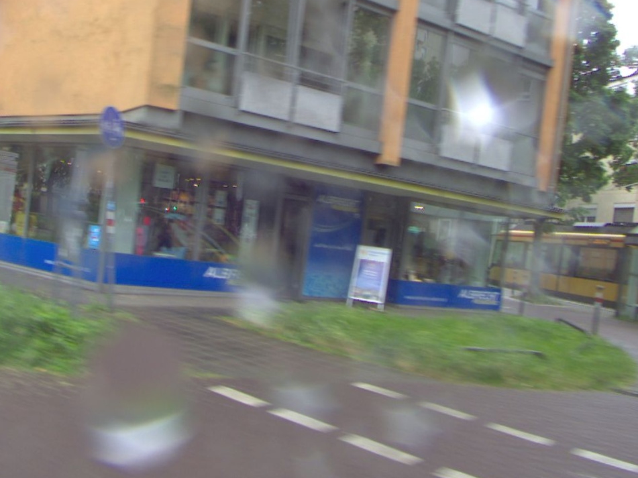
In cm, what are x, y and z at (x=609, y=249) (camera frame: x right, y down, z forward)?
(1087, 37, 2733)

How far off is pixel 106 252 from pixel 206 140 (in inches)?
102

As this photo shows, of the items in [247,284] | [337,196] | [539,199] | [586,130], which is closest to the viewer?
[247,284]

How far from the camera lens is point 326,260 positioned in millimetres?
14734

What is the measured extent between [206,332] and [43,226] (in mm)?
11031

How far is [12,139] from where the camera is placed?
12.2 m

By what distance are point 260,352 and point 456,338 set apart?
137 inches

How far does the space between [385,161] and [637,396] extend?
6043mm

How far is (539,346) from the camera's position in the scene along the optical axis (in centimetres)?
1092

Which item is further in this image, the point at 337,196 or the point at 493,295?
the point at 493,295

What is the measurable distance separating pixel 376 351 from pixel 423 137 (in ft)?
21.6

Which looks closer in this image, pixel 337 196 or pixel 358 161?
pixel 358 161

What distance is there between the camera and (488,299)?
17.6 m

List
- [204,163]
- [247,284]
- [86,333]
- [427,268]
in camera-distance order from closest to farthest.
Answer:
1. [86,333]
2. [204,163]
3. [247,284]
4. [427,268]

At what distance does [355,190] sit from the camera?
1508 centimetres

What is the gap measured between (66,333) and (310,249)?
28.4ft

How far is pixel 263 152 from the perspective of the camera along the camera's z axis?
460 inches

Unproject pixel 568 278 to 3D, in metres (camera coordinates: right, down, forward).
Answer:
(10.05, 1.57, 29.20)

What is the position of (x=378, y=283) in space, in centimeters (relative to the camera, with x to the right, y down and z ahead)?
(121, 90, 1437)

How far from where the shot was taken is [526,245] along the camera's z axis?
32.3 meters

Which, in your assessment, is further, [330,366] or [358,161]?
[358,161]

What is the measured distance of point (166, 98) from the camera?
416 inches

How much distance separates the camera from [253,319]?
34.3 ft
